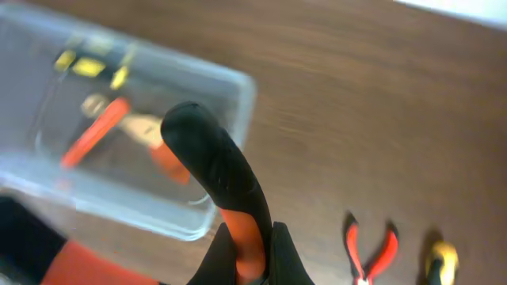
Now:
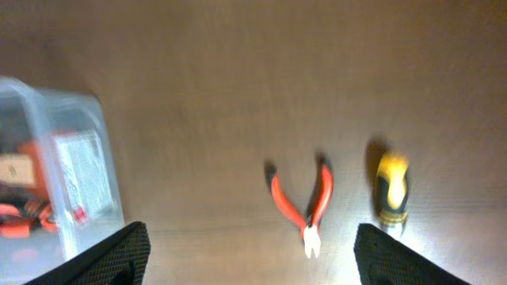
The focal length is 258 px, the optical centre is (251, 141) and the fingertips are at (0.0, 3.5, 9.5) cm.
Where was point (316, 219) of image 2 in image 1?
[372, 276]
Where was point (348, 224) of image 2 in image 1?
out of view
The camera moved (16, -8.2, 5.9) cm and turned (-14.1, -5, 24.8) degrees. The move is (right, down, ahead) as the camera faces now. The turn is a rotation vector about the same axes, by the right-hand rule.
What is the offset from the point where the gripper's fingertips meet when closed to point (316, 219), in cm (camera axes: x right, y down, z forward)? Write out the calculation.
Match in image 1: (372, 276)
Lens distortion: small
Without the rotation = (372, 276) rotated by (14.1, 5, -24.8) degrees = (423, 145)
Shift in x = 423 - 316 = 107 px
Pixels from centre = 423 - 251 = 172 px
Depth = (focal length × move right - pixels from centre × move ahead) / shift = (258 × 16 - 172 × 5.9) / 107 = (4128 - 1014.8) / 107 = 3113.2 / 107 = 29.1 cm
Right of the camera = (x - centre x) × depth / focal length = (316 - 251) × 29.1 / 258 = 7.3 cm
Down from the camera = (y - centre y) × depth / focal length = (219 - 141) × 29.1 / 258 = 8.8 cm
Offset = (right, down, depth) - fingertips = (7.3, 8.8, 29.1) - (0.0, 3.5, 9.5) = (7.3, 5.3, 19.6) cm
Between the fingers? no
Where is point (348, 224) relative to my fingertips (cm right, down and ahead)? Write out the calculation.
Match in image 1: out of view, so can't triangulate
Depth ≈ 29.3 cm
Right of the camera ≈ 11.2 cm
Down from the camera ≈ 9.5 cm
Offset = (right, down, depth) - fingertips = (11.2, 9.5, 29.3) - (0.0, 3.5, 9.5) = (11.2, 6.0, 19.8) cm
Between the fingers? no
